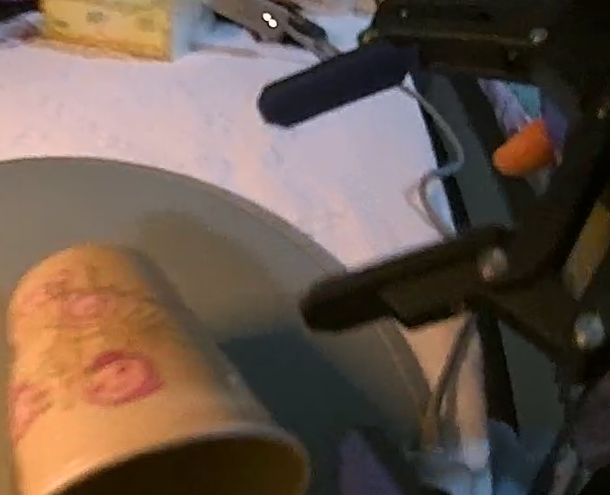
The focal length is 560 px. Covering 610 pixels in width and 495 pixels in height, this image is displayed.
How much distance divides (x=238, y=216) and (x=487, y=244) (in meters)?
0.163

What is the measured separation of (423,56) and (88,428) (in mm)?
158

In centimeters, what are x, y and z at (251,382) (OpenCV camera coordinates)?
(-1.9, 4.9, 19.9)

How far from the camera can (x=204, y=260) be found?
243mm

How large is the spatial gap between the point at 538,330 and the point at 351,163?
232mm

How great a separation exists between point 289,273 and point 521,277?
14.1cm

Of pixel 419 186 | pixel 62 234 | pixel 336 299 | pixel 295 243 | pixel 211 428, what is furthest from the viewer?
pixel 419 186

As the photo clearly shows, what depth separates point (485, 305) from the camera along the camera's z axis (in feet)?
0.420

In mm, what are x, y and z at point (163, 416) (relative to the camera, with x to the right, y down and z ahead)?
(-27, 33, 102)

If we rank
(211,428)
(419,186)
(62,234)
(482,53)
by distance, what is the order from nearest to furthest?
(211,428) < (482,53) < (62,234) < (419,186)

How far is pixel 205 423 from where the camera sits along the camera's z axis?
10.3 centimetres

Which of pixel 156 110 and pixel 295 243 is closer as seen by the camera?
pixel 295 243

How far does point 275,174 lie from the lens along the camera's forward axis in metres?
0.309

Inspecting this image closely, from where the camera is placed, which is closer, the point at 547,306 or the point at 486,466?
the point at 547,306

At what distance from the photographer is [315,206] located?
11.61 inches

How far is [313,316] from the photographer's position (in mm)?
143

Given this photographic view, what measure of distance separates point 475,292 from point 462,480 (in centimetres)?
8.6

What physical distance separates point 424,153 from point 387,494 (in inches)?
11.75

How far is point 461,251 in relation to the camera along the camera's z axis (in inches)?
5.12

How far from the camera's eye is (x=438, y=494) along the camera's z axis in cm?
9.3

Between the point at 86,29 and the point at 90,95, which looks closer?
the point at 90,95

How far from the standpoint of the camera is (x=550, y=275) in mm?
120

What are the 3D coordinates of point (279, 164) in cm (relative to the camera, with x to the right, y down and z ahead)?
(-1.4, -4.7, 31.8)
